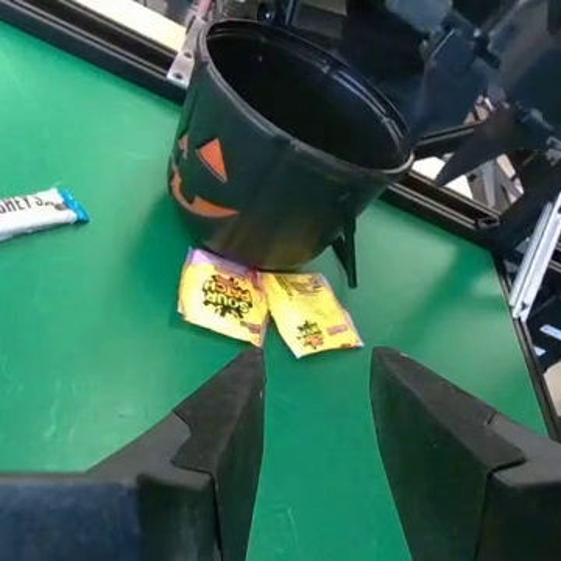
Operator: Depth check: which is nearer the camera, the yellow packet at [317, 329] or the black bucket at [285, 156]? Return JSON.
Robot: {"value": "black bucket"}
